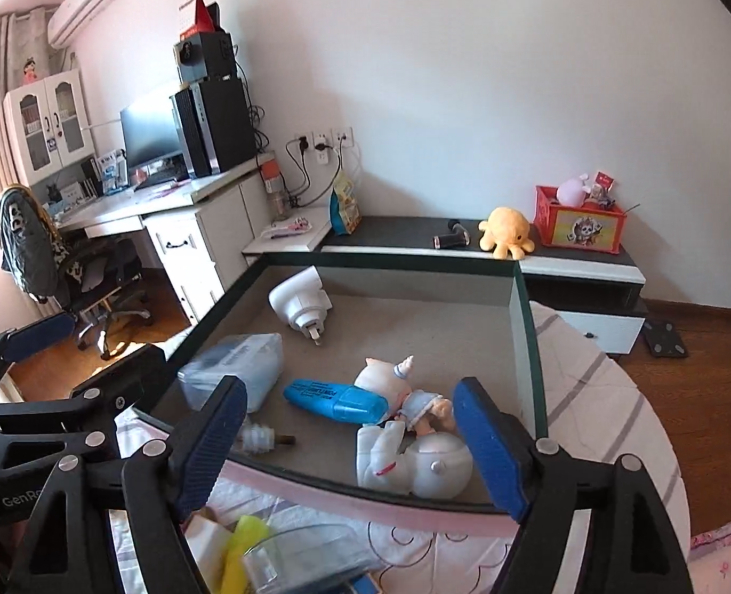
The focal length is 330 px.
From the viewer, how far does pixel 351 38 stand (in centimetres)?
96.5

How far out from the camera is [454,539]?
0.512 ft

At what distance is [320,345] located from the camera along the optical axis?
1.017ft

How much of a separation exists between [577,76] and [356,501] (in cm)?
139.4

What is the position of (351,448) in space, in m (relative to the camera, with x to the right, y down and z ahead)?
(-0.009, 0.108, 0.216)

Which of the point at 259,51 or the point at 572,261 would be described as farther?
the point at 259,51

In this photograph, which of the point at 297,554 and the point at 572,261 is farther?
the point at 572,261

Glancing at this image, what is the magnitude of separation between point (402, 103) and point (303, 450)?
4.009ft

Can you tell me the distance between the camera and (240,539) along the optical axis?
5.83 inches

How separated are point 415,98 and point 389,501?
125.9cm

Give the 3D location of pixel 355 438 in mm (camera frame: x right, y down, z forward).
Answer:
(-6, 102, 223)

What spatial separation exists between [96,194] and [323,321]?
7.992 ft

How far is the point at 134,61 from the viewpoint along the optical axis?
112.6 centimetres

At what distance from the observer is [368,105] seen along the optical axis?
1.12 m

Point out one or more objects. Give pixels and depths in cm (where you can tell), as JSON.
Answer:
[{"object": "low cabinet", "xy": [584, 257], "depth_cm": 95.3}, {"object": "clear plastic case", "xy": [312, 567]}, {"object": "white plug adapter", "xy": [301, 300], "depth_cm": 30.5}, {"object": "small glass bottle", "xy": [258, 436]}, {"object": "blue highlighter", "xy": [333, 401], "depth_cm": 20.7}, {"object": "yellow marker", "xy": [242, 556]}]

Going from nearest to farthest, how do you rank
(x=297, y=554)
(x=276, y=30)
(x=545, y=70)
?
(x=297, y=554), (x=545, y=70), (x=276, y=30)

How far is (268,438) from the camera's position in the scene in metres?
0.21

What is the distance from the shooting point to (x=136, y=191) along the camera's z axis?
1.33m
